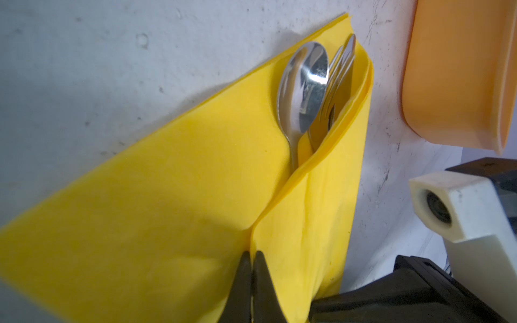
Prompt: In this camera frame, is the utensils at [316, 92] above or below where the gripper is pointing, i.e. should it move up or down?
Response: up

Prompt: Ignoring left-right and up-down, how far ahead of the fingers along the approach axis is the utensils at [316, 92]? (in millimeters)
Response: 38

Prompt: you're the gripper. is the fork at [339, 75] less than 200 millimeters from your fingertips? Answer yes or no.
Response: Yes

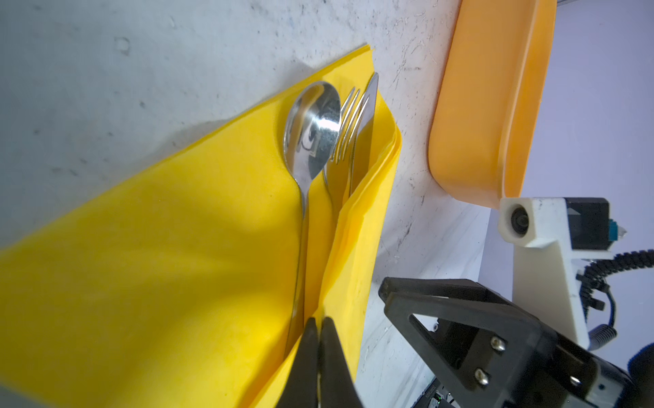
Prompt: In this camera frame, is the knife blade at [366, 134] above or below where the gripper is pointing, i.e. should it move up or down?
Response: up

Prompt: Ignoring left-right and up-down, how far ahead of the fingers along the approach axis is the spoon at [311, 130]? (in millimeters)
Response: 48

